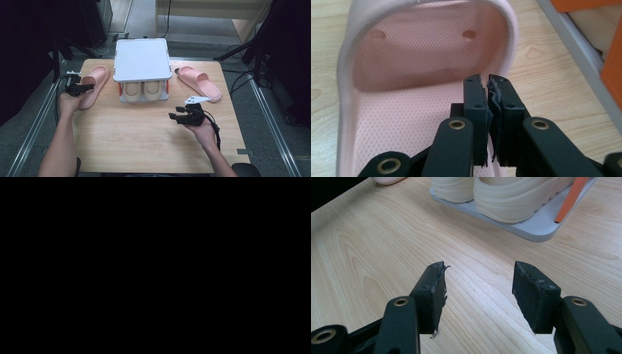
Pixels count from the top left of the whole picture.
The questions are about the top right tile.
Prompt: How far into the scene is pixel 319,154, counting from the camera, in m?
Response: 0.121 meters

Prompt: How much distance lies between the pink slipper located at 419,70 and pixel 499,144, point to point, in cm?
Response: 9.3 centimeters

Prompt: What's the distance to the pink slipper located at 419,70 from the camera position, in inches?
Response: 6.1 inches

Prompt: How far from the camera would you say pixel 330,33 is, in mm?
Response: 154 millimeters

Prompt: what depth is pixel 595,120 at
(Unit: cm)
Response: 17.3 centimeters

